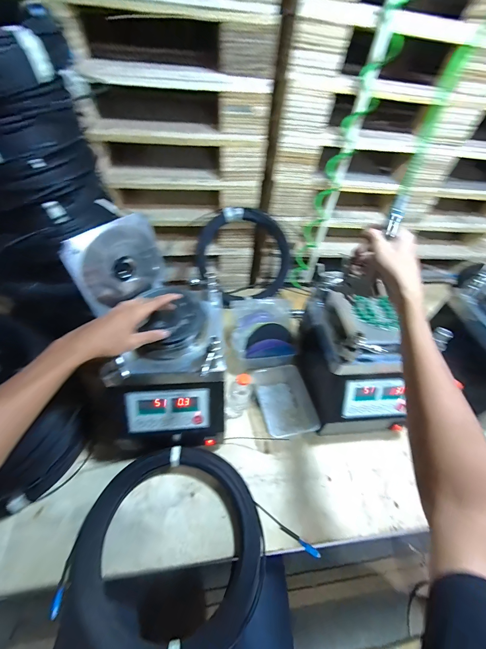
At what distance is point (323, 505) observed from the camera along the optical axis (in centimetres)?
56.6

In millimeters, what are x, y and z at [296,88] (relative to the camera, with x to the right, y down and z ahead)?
(135, -589, 681)

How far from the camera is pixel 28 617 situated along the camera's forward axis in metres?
0.860

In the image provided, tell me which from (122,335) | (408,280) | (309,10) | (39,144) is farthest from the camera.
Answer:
(309,10)

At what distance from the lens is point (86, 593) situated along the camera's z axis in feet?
1.467

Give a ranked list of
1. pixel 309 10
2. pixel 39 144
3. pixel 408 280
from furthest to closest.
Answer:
pixel 309 10 → pixel 39 144 → pixel 408 280

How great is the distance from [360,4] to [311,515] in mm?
1091

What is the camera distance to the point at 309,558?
3.454 ft

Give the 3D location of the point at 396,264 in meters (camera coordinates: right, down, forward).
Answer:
(0.221, -0.086, 0.391)

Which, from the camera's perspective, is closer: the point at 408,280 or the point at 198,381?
the point at 408,280

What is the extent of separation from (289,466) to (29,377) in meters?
0.524

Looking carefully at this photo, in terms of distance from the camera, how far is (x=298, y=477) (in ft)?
1.953

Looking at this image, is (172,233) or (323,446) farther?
(172,233)

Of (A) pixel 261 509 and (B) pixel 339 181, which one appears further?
(B) pixel 339 181

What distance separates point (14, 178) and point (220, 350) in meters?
0.484

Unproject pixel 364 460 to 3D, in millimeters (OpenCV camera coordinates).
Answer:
(280, 313, 628)

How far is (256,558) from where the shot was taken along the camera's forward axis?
0.471 metres

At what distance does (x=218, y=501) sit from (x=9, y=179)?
2.380 feet

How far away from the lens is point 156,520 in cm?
52.9

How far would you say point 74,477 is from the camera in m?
0.555

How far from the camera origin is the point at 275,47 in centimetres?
63.2

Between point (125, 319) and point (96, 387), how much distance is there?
0.899 ft

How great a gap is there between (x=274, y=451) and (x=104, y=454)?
376mm
